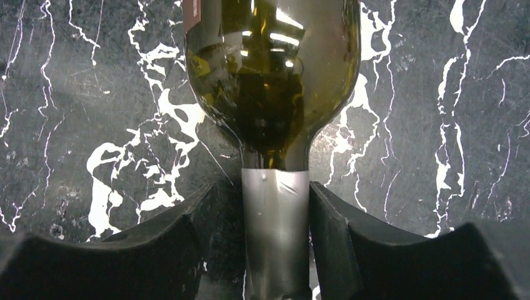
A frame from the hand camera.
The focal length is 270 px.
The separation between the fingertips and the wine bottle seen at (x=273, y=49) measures 7.7 cm.
